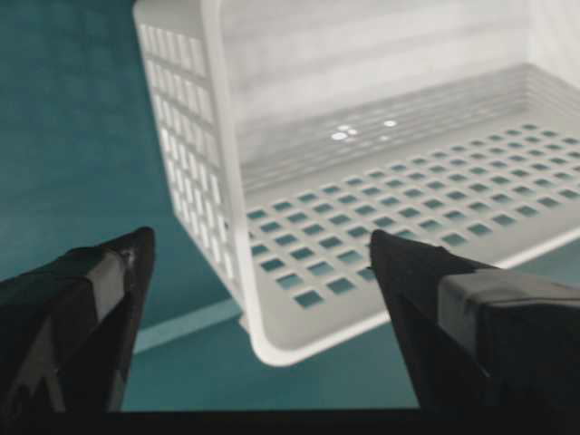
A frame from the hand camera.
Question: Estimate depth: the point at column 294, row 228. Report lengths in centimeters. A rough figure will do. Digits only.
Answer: 28

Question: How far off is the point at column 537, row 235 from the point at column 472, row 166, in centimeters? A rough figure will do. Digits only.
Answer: 8

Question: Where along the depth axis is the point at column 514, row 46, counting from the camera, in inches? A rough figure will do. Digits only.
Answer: 15

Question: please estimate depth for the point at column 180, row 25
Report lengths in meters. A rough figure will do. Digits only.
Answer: 0.19

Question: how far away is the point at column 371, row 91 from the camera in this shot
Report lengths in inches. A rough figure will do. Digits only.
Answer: 13

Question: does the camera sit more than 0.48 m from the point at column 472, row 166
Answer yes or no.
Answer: no

